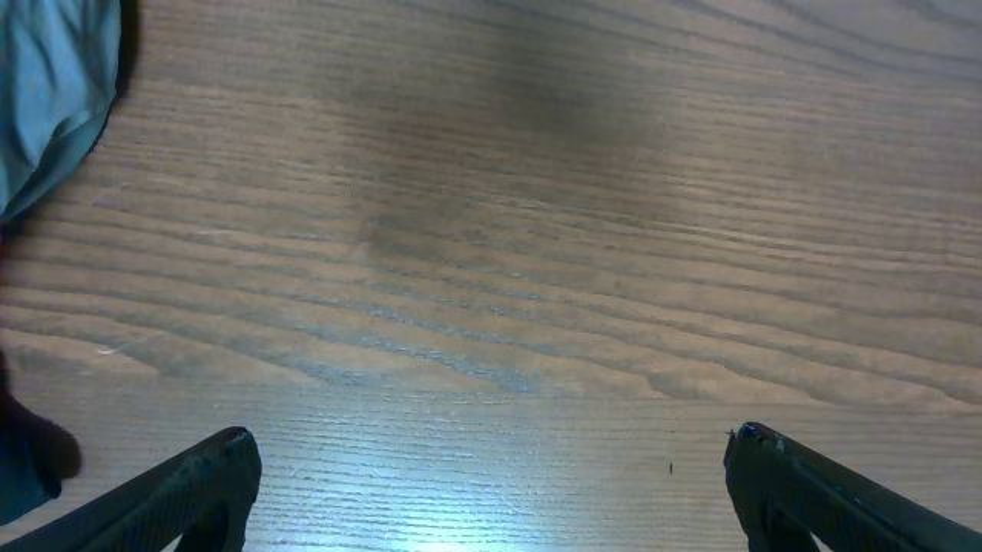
Query: Please state the horizontal and vertical adjustment that aligns the gripper's axis with the fabric seen at x=59, y=32. (Unit: millimeters) Answer in a sentence.
Result: Lining the jaws up with the fabric seen at x=59, y=32 requires a translation of 178 mm to the left and 73 mm up.
Query: Forward gap along the gripper's pointing direction between gripper tips and the fabric seen at x=59, y=32, in millimeters? Answer in a sentence.
Result: Counting only the direction the gripper points, the fabric seen at x=59, y=32 is ahead of the jaw tips by 154 mm.
